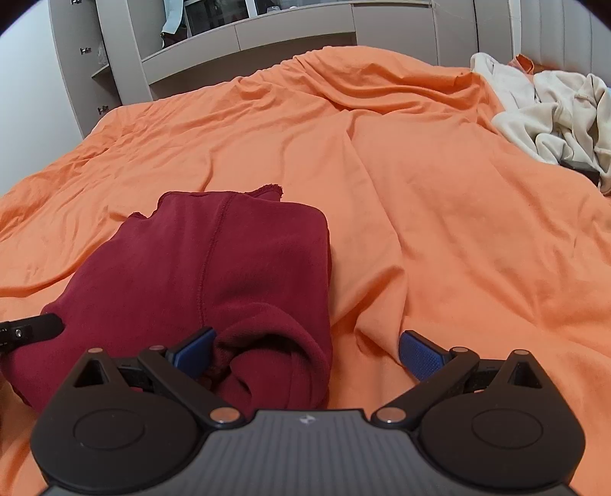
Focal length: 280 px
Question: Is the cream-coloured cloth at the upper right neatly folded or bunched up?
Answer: The cream-coloured cloth is bunched up in a loose heap.

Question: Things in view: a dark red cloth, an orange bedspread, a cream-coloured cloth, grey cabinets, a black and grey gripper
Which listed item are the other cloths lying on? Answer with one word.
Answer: Bedspread

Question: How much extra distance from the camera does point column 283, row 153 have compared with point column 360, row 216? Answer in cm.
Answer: About 14.6 centimetres

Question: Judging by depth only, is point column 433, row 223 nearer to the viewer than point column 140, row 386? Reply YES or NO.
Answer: NO

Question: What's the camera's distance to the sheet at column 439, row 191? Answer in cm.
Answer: About 24.4 centimetres

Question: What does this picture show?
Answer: A gripper with two blue-padded fingers is in front of a dark red cloth on a wrinkled orange bedspread, with a pale crumpled cloth and grey furniture in the background.

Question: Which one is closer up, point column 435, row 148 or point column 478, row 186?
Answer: Point column 478, row 186

